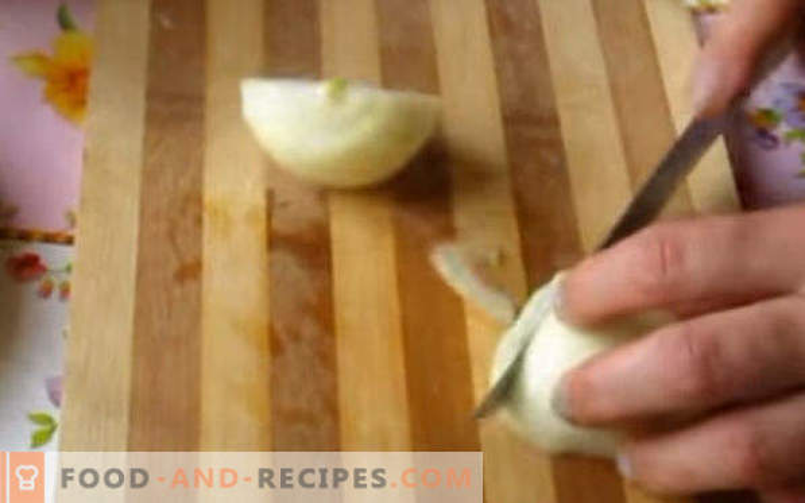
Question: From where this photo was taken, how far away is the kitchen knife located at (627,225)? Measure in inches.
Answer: 20.7in

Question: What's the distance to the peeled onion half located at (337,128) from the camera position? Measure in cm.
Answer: 54.5cm

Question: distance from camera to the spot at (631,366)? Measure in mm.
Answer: 471mm

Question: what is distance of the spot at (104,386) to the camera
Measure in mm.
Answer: 514mm

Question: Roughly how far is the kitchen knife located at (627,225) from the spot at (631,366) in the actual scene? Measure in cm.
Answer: 7.1cm

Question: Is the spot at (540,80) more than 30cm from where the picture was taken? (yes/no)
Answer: yes

